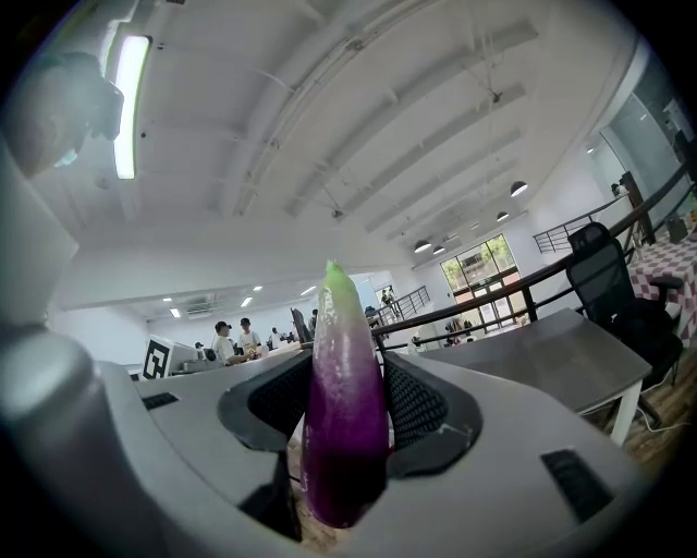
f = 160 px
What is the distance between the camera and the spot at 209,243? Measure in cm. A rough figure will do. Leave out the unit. 204
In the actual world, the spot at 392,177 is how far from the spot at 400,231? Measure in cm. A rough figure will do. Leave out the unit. 307
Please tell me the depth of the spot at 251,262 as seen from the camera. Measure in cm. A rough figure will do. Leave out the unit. 247
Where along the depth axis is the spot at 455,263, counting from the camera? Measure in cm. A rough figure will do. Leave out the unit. 728
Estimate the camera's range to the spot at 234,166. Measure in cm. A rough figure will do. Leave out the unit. 175
